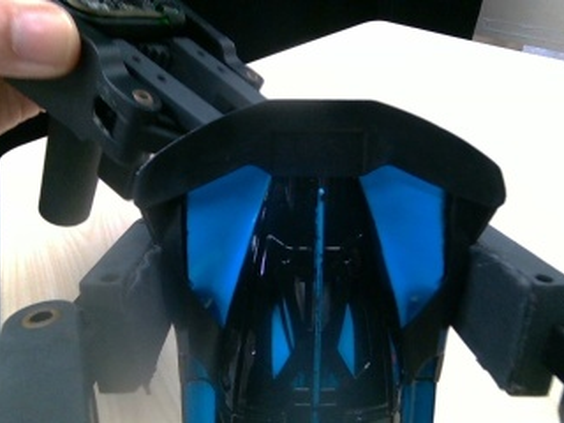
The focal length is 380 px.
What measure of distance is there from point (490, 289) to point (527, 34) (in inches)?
68.13

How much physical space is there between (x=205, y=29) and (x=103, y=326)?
5.10 inches

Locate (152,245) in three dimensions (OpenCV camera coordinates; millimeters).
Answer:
(-26, 7, 76)

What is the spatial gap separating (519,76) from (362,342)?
0.46 m

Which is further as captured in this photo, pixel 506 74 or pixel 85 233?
pixel 506 74

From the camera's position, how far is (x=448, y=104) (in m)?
0.40

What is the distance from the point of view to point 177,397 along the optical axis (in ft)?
0.66

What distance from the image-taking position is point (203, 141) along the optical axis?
0.07m

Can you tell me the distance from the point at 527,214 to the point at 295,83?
1.029 feet

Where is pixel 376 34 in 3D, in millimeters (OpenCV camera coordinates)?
(145, -273, 592)

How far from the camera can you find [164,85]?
11.0 cm

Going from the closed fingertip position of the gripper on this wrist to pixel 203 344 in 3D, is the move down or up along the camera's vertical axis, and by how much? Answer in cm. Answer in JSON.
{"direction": "down", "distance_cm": 1.8}

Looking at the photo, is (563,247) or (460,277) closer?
(460,277)

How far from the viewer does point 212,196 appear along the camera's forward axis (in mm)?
72

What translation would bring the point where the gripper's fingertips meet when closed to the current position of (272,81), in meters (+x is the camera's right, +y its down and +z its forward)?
(-0.019, -0.179, 0.392)

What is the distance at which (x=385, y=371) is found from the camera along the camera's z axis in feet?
0.27

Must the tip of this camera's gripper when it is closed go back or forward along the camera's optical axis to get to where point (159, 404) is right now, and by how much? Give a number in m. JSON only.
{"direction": "forward", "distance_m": 0.088}

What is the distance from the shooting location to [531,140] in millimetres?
338

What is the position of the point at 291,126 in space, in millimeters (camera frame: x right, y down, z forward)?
(2, -15, 65)

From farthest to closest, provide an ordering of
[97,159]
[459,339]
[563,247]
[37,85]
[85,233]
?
[85,233] → [563,247] → [459,339] → [97,159] → [37,85]

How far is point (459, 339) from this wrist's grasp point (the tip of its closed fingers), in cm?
14.5

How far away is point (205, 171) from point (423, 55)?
1.710ft

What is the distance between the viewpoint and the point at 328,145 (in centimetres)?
6.7

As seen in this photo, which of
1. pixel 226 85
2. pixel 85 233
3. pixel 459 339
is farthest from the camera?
pixel 85 233

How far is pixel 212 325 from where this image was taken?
0.249 feet

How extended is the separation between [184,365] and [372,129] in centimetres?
6.0

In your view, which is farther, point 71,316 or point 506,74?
point 506,74
